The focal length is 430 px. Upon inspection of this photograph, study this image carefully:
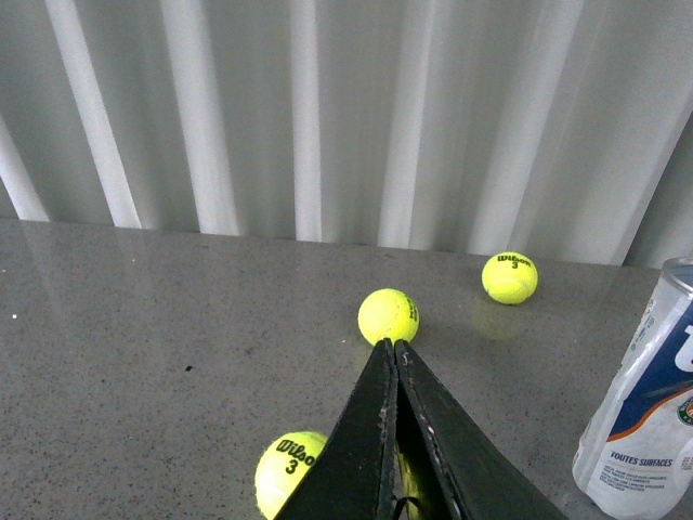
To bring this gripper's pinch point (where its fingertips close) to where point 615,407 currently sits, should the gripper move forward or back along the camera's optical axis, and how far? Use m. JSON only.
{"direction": "forward", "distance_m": 0.195}

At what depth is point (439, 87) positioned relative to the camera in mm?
550

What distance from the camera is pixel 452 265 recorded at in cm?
65.8

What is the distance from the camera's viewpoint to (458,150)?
2.009 feet

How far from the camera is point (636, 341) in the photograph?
0.925ft

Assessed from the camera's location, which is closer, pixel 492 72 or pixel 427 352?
pixel 427 352

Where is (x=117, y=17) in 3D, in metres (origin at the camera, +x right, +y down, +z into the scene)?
(-0.289, -0.314, 0.540)

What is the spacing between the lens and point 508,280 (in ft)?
1.792

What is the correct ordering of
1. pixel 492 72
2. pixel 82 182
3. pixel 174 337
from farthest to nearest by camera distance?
pixel 82 182 → pixel 492 72 → pixel 174 337

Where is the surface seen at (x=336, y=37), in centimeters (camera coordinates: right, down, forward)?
(-1.2, -28.1, 52.7)

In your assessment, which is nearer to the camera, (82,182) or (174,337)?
(174,337)

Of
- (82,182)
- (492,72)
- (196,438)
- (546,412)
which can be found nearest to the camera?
(196,438)

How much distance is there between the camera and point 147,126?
2.057ft

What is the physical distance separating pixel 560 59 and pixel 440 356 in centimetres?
38.9

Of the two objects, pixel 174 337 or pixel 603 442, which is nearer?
pixel 603 442

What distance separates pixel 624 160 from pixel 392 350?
64.6cm

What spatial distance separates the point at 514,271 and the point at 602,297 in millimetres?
167

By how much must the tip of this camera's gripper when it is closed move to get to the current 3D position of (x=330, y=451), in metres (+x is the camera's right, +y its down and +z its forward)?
(-0.011, 0.007, -0.036)

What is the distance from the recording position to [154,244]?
25.88 inches

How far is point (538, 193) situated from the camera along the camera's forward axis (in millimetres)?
632

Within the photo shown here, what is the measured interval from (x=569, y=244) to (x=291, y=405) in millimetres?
517

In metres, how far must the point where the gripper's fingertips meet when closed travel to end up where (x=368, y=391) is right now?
0.023

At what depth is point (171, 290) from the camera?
1.841 feet

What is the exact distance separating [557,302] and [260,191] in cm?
46.5

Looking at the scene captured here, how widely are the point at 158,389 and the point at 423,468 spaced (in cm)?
41.3

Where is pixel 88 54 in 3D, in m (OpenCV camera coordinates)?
(-0.322, -0.264, 0.534)

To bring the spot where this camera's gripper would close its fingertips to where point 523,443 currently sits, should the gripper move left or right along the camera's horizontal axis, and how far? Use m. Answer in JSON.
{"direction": "right", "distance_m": 0.154}
